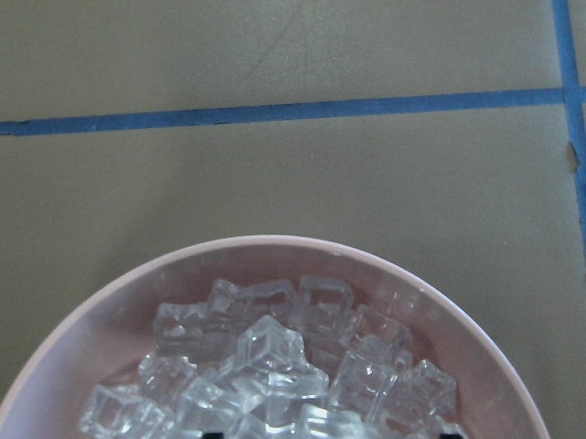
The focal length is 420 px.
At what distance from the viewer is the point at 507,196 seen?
25.0cm

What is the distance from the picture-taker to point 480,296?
0.244 m

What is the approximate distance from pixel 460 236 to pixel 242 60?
169 mm

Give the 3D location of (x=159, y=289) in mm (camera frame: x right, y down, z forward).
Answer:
(-55, 29, 172)

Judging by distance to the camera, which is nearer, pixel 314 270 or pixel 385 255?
pixel 314 270

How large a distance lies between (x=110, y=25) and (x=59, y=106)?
60 millimetres

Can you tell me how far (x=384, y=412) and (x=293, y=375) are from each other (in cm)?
4.2

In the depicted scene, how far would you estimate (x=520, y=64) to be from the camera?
25.9cm

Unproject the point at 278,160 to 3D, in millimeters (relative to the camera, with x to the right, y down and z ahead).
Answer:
(-9, -35, 253)

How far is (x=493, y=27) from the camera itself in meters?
0.262

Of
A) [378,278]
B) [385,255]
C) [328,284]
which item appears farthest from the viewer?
[385,255]

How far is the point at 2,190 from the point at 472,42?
0.299 m

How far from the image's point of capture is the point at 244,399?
18.0 centimetres

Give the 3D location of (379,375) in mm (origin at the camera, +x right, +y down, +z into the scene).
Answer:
(37, 69, 184)

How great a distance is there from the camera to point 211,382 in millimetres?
188

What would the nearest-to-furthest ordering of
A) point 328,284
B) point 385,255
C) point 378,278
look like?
point 378,278
point 328,284
point 385,255

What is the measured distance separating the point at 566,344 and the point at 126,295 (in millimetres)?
237

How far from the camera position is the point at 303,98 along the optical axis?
0.258m

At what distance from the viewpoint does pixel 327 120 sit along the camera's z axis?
256mm

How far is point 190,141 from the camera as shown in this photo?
0.255 m

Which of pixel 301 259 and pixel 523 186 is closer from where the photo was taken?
pixel 301 259

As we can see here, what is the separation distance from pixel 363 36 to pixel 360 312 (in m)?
0.172
